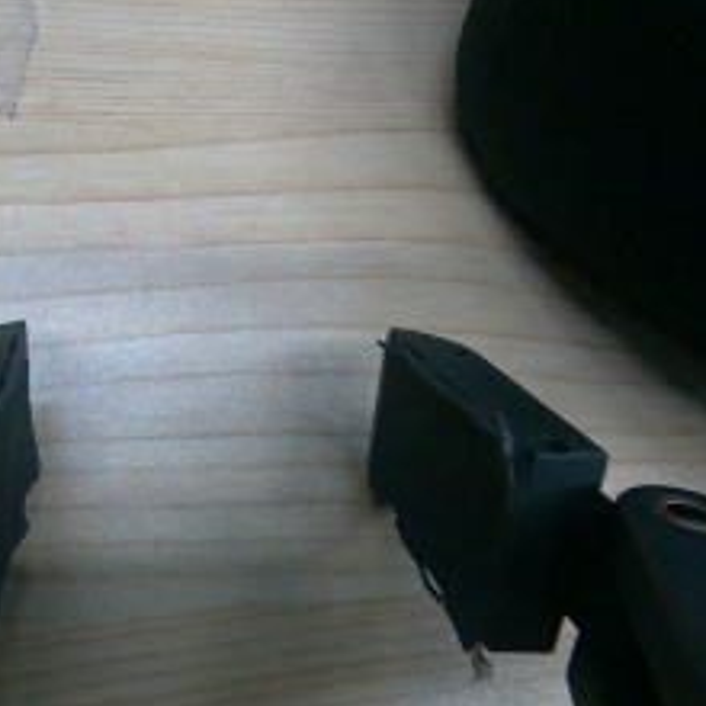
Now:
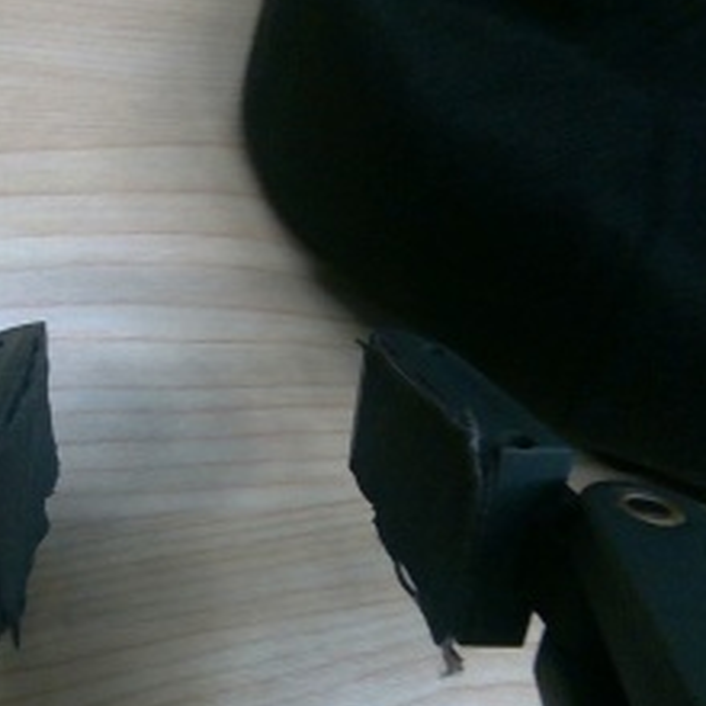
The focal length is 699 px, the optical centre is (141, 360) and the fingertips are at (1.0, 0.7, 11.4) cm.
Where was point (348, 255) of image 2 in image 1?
[580, 245]
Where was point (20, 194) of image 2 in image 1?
[185, 195]
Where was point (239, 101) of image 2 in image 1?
[446, 76]
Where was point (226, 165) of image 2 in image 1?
[432, 153]
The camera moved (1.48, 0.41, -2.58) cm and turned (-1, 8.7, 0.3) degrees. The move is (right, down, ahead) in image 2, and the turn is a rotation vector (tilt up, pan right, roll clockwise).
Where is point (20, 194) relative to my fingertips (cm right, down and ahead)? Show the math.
Same point in image 1: (185, 195)
Lens distortion: small
Without the rotation = (185, 195) rotated by (1, -8.7, -0.3) degrees = (78, 182)
Shift in x = 78 − 20 = 58 px
Pixels from centre = 78 − 141 = -63 px
Depth = (focal length × move right − pixels from centre × move ahead) / shift = (699 × 1.48 − (-63) × (-2.58)) / 58 = (1034.52 − 162.54) / 58 = 871.98 / 58 = 15.0 cm
Right of the camera = (x − centre x) × depth / focal length = (20 − 141) × 15.0 / 699 = -2.6 cm
Down from the camera = (y − centre y) × depth / focal length = (194 − 360) × 15.0 / 699 = -3.6 cm
From the fingertips = (right, down, depth) − fingertips = (-2.6, -3.6, 15.0) − (1.0, 0.7, 11.4) = (-3.6, -4.3, 3.6) cm
Would the fingertips close on that exact spot? no
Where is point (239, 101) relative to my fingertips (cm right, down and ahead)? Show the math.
Same point in image 1: (446, 76)
Lens distortion: small
Without the rotation = (446, 76) rotated by (1, -8.7, -0.3) degrees = (327, 76)
Shift in x = 327 − 239 = 88 px
Pixels from centre = 327 − 141 = 186 px
Depth = (focal length × move right − pixels from centre × move ahead) / shift = (699 × 1.48 − 186 × (-2.58)) / 88 = (1034.52 − (-479.88)) / 88 = 1514.4 / 88 = 17.2 cm
Right of the camera = (x − centre x) × depth / focal length = (239 − 141) × 17.2 / 699 = 2.4 cm
Down from the camera = (y − centre y) × depth / focal length = (101 − 360) × 17.2 / 699 = -6.4 cm
From the fingertips = (right, down, depth) − fingertips = (2.4, -6.4, 17.2) − (1.0, 0.7, 11.4) = (1.4, -7.1, 5.8) cm
Would the fingertips close on that exact spot? no
